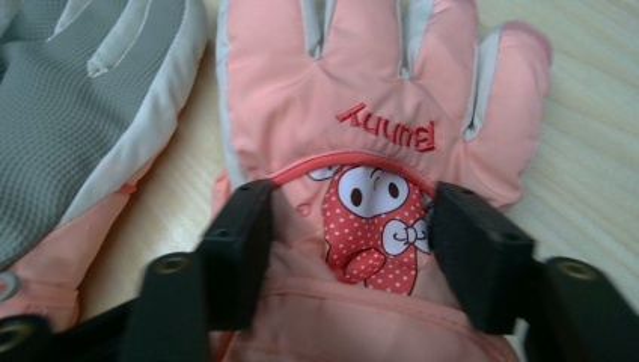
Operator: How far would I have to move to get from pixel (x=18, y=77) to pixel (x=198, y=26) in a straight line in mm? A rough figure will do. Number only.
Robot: 67
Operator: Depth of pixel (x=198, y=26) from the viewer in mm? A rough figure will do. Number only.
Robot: 137
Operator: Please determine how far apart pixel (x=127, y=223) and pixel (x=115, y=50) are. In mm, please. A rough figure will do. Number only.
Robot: 69
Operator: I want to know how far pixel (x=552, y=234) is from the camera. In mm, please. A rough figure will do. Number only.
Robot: 114
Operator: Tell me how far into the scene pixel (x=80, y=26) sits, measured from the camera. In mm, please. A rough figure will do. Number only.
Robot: 133
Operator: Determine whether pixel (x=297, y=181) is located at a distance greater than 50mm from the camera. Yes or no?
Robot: yes
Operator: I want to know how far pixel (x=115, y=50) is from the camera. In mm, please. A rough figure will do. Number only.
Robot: 130
